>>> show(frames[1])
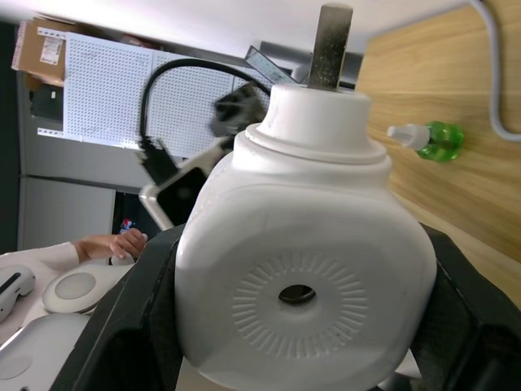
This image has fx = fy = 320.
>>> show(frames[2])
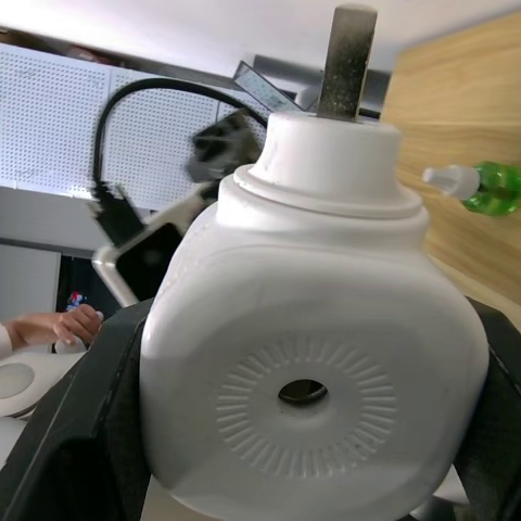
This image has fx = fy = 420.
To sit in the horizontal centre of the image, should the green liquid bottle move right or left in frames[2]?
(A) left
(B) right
A

